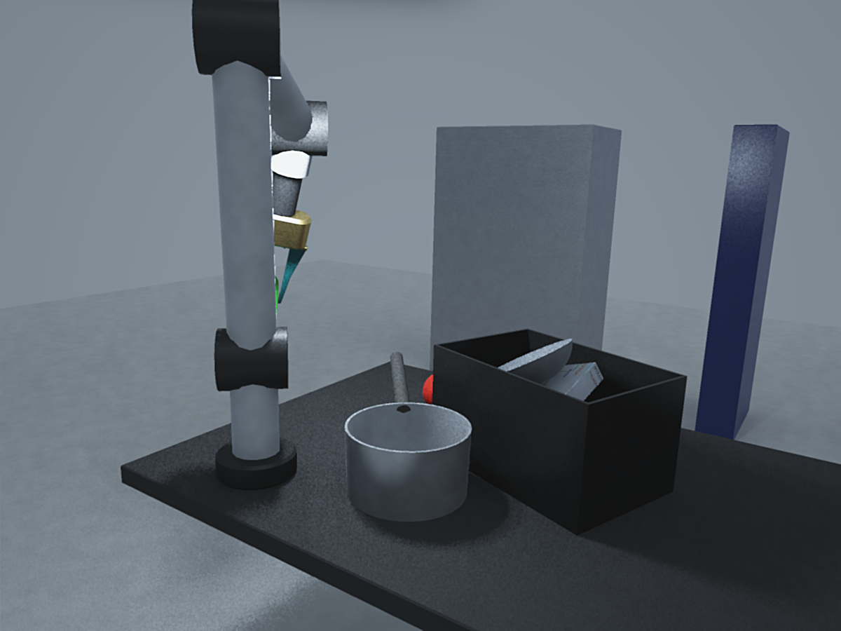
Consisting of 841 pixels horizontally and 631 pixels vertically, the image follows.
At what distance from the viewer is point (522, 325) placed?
3.068m

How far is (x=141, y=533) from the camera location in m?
1.858

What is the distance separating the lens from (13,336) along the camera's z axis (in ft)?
12.617

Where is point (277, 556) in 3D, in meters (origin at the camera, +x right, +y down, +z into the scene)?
(-0.172, 0.288, 0.774)

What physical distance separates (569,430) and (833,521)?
38.2 cm

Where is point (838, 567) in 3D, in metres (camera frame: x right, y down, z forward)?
(0.478, 0.288, 0.738)

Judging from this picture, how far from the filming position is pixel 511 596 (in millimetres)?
673

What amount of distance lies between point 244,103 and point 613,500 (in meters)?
0.663

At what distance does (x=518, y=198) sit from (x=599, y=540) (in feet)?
7.691

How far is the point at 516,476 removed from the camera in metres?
0.867

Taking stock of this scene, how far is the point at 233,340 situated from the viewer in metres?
0.854

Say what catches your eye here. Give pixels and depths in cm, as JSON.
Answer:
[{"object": "pot", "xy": [406, 473], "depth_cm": 79.4}]

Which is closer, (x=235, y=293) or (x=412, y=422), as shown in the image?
(x=235, y=293)

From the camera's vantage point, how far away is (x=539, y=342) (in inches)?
42.33

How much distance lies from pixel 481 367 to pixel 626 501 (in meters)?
0.256

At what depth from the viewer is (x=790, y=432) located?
2699 mm

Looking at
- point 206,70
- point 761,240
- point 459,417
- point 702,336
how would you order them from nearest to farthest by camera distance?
point 206,70 < point 459,417 < point 761,240 < point 702,336

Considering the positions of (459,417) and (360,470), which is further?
(459,417)
